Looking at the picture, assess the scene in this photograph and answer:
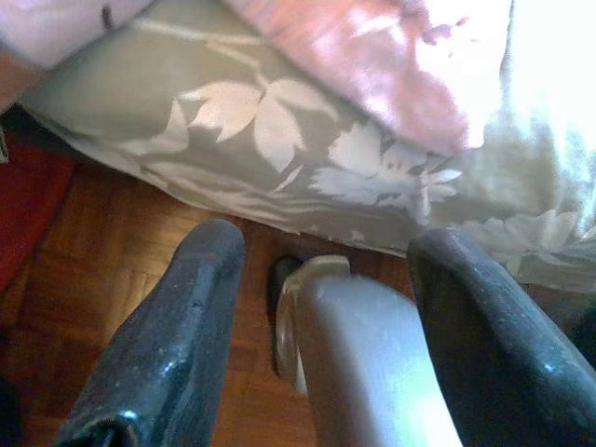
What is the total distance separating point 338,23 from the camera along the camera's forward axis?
0.182 meters

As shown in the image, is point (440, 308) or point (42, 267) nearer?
point (440, 308)

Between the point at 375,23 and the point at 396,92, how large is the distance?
3.5 centimetres

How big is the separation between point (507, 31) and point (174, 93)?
198mm

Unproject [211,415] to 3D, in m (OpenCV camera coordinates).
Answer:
(-0.016, 0.036, 0.070)

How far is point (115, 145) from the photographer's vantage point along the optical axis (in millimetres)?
272

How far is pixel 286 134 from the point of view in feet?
0.758

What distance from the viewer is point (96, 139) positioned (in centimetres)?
26.8

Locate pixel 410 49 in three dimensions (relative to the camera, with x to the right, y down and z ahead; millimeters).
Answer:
(56, -87, 184)

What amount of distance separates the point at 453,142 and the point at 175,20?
166 millimetres

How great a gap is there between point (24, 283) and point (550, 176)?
27.66 inches

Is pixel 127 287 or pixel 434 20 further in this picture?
pixel 127 287

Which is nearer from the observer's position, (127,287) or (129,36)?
(129,36)

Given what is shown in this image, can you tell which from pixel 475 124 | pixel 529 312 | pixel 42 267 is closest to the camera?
pixel 529 312

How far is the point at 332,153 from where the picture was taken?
0.780 ft

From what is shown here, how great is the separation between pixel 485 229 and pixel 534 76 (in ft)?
0.435

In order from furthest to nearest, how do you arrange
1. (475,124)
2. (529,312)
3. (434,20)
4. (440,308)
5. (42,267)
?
(42,267)
(475,124)
(434,20)
(440,308)
(529,312)

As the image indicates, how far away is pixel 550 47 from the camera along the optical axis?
22.0 cm

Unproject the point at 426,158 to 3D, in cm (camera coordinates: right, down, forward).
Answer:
(8.2, -4.1, 23.7)

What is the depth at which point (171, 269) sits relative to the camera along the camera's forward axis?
0.073 metres

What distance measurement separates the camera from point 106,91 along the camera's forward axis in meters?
0.217

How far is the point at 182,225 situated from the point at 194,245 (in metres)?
0.554

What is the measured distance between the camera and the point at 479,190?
0.841ft
